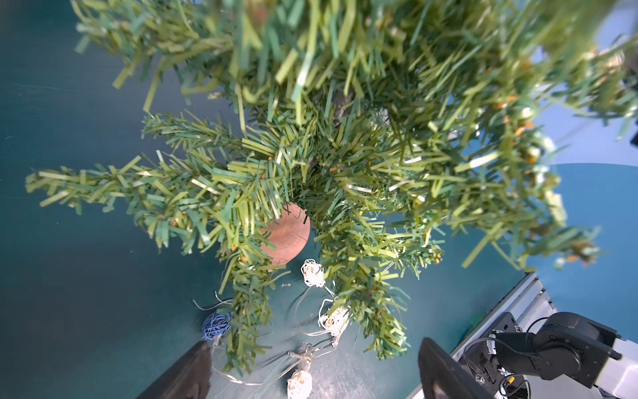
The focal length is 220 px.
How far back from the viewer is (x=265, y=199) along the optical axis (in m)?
0.117

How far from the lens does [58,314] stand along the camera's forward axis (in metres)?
0.199

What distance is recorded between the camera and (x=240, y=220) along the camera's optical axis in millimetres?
108

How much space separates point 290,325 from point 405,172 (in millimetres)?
234

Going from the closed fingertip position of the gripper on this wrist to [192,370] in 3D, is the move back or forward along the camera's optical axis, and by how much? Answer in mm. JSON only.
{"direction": "back", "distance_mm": 19}

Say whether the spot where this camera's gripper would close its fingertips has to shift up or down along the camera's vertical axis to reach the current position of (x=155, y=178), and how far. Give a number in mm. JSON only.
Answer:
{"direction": "up", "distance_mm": 66}

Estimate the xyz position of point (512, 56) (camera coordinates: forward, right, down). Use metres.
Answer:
(0.068, 0.061, -0.045)

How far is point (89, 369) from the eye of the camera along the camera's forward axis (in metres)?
0.195

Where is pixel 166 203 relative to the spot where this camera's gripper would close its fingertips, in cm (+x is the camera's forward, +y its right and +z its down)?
(0.1, -6.4, -5.5)

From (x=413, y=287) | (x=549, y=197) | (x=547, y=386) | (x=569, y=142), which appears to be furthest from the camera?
(x=569, y=142)

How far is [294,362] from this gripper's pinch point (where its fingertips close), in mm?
209

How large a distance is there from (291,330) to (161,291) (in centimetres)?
15.1

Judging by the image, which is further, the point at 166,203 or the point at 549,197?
the point at 166,203

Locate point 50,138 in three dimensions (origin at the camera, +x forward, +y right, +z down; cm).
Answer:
(24.1, -28.6, -7.8)

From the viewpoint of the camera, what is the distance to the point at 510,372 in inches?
14.63

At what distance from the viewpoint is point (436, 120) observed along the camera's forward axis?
94 millimetres

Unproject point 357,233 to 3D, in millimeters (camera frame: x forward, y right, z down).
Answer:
(133, 25, 11)

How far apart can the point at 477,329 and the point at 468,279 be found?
87 mm

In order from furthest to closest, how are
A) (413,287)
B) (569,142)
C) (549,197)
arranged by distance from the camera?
(569,142), (413,287), (549,197)

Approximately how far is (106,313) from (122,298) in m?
0.016

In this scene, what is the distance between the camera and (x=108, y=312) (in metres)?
0.213

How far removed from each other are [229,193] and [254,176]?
15 millimetres

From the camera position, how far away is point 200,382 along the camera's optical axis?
82 mm

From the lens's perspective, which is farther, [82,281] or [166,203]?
[82,281]

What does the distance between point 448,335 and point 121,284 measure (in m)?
0.472

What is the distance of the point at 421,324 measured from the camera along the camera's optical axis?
0.367m

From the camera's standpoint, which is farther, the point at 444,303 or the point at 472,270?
the point at 472,270
